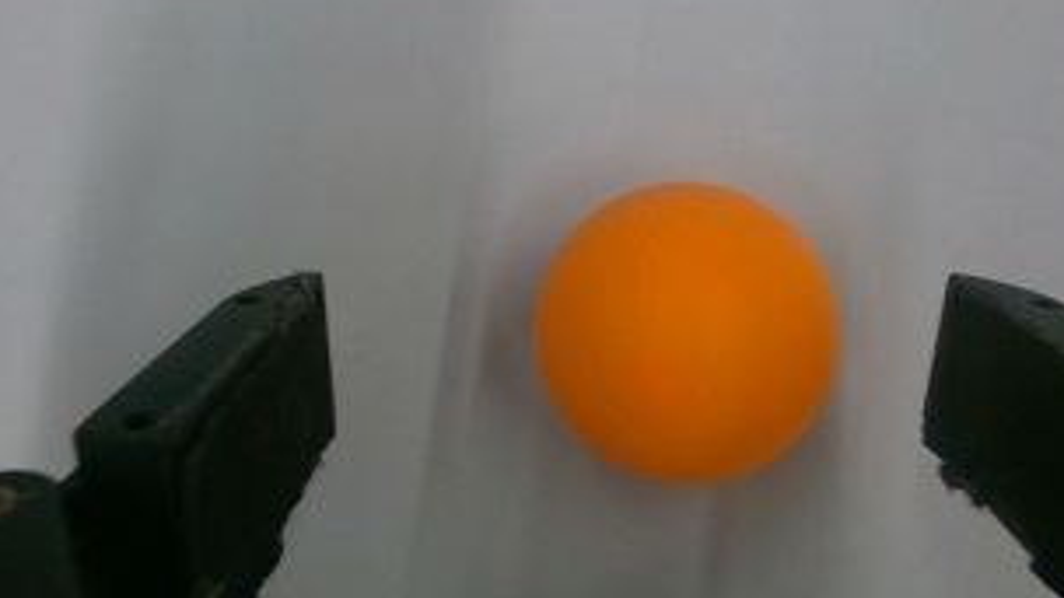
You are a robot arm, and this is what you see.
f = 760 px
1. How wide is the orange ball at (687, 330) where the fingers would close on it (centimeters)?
Approximately 3.9 centimeters
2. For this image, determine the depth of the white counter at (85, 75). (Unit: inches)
Approximately 5.6 inches
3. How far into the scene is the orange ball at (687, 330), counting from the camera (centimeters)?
Approximately 9.0 centimeters
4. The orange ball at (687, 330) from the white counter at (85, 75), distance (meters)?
Approximately 0.126 meters
